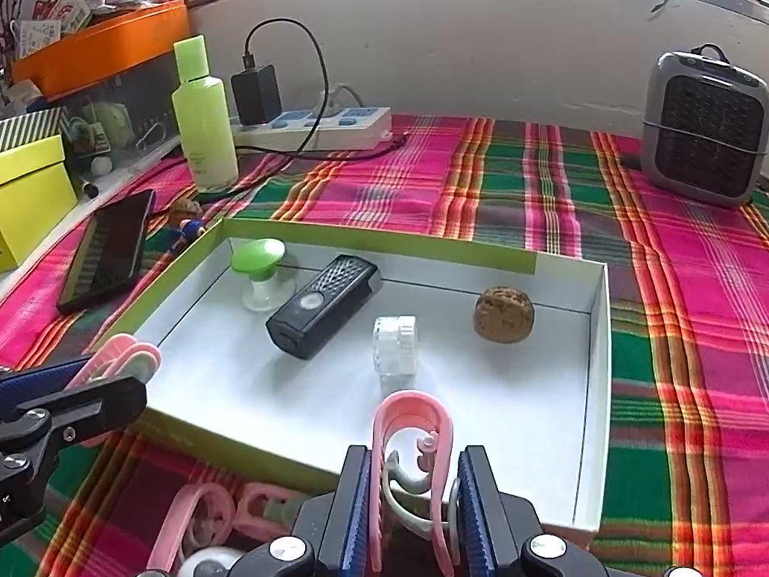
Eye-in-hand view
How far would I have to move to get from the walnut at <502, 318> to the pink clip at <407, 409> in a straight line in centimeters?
I'd say 11.1 centimetres.
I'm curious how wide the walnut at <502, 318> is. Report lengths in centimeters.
Just about 3.0 centimetres.
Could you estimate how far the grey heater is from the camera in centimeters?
Roughly 30.2 centimetres from the viewpoint.
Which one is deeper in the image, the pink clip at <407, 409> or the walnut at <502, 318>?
My answer is the walnut.
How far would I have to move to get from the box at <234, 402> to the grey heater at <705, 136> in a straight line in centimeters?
Around 40.7 centimetres, point to point.
